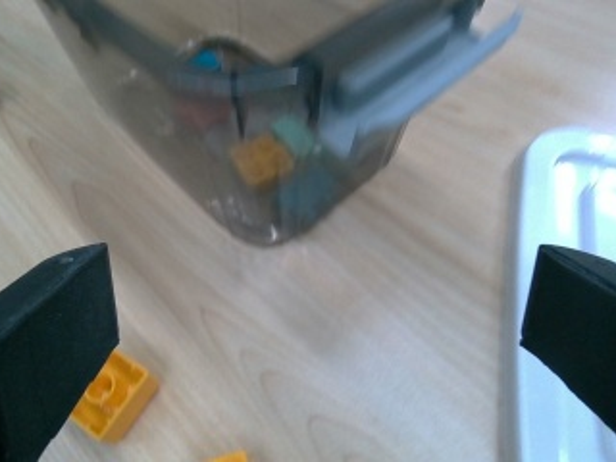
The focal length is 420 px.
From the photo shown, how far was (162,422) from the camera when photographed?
0.18 metres

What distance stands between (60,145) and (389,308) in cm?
24.2

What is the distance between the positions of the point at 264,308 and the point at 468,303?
105 mm

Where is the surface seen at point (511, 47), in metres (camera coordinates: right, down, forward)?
(0.161, -0.146, 0.340)

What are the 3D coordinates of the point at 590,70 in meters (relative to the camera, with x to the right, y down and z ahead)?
(0.211, -0.121, 0.326)

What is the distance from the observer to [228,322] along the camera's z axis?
8.31 inches

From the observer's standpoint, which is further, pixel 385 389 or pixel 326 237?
pixel 326 237

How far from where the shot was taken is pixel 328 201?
234 millimetres

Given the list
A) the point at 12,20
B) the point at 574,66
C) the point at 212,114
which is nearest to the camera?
the point at 212,114

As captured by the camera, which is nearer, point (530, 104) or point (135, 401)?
point (135, 401)

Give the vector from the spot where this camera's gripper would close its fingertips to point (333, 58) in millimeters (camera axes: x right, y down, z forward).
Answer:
(6, -60, 13)

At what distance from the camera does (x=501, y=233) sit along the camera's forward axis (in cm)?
24.3

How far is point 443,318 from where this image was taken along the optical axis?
214 millimetres

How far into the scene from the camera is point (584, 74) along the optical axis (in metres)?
0.32

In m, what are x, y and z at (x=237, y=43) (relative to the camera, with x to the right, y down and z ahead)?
(-0.057, -0.152, 0.335)

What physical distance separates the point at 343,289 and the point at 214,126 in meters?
0.12

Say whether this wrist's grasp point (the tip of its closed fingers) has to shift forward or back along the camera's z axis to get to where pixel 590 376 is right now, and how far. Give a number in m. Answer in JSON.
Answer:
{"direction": "back", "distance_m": 0.034}

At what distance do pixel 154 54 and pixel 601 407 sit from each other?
0.14m

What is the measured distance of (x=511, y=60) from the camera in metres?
0.33

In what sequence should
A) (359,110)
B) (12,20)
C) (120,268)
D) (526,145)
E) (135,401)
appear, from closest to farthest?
(359,110), (135,401), (120,268), (526,145), (12,20)

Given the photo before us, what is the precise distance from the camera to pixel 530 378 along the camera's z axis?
0.622 ft

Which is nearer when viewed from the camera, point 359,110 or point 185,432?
point 359,110

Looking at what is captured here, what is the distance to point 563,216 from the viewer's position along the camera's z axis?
0.795ft

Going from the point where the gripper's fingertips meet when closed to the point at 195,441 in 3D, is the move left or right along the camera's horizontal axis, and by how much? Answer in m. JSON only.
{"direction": "left", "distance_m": 0.052}

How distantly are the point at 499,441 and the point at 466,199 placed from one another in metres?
0.13

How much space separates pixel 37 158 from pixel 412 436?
0.28 meters

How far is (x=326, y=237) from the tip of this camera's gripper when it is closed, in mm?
127
